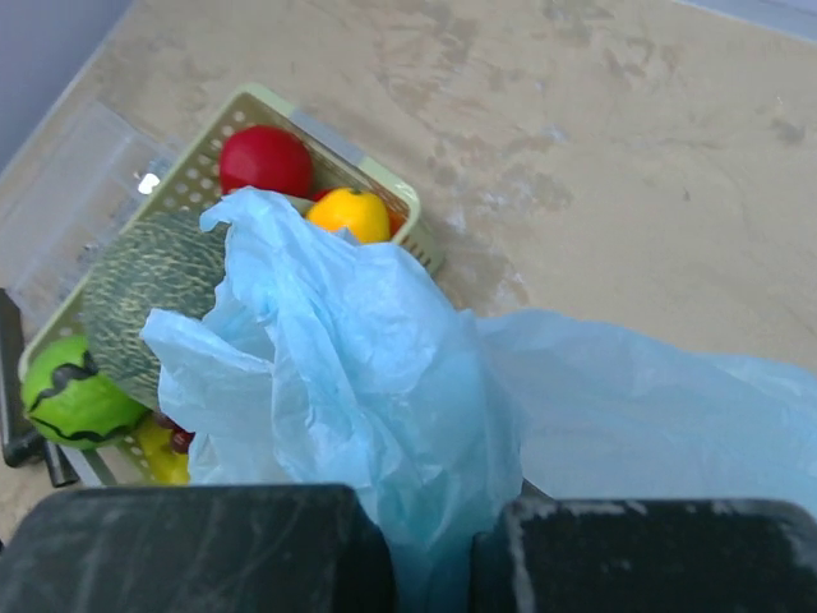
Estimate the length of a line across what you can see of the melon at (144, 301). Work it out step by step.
Physical size ≈ 9.3 cm
Edges: (105, 372), (194, 212)
Apparent size = √((194 − 105)² + (372 − 212)²) = 183 px
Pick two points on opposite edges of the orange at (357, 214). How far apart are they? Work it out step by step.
Physical size ≈ 4.7 cm
Edges: (319, 200), (389, 226)
Apparent size = √((389 − 319)² + (226 − 200)²) = 75 px
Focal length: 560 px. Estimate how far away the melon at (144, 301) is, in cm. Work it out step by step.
Depth = focal length × physical size ÷ apparent size = 560 × 9.3 ÷ 183 = 28.5 cm
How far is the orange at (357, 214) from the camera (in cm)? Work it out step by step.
Depth = focal length × physical size ÷ apparent size = 560 × 4.7 ÷ 75 = 35.1 cm
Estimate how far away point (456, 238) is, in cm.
43.3
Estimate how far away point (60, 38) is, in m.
0.677
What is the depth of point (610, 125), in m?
0.418
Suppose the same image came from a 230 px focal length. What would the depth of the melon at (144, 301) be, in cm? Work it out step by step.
Depth = focal length × physical size ÷ apparent size = 230 × 9.3 ÷ 183 = 11.7 cm
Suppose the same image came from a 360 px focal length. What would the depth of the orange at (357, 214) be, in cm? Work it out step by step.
Depth = focal length × physical size ÷ apparent size = 360 × 4.7 ÷ 75 = 22.6 cm
